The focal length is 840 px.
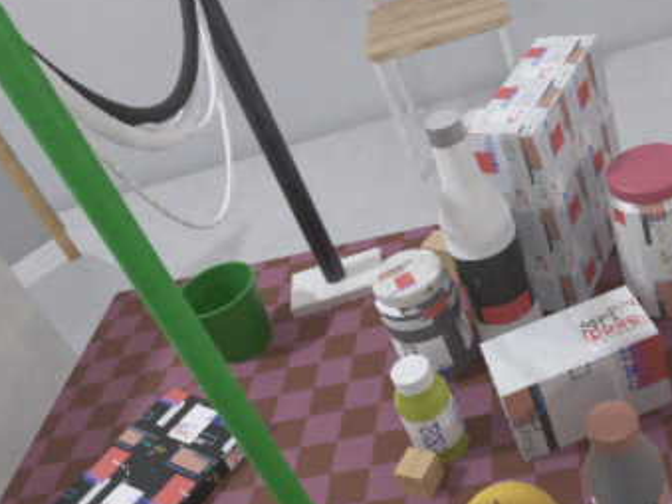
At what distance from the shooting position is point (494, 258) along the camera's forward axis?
674 mm

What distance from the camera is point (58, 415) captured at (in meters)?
0.923

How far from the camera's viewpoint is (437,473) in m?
0.658

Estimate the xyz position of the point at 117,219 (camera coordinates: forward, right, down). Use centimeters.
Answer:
(43.5, -10.3, -1.6)

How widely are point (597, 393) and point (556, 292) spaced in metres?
0.147

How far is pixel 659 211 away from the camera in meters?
0.627

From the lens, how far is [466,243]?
26.27 inches

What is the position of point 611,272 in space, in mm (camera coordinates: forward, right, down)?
(771, 262, 21)

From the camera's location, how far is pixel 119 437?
0.829 m

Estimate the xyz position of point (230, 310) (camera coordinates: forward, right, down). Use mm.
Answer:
(831, -95, 55)

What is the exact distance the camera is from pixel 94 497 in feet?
2.555

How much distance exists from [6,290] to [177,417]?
1.211ft

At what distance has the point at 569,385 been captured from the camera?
0.605 meters

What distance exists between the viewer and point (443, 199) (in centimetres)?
67.0
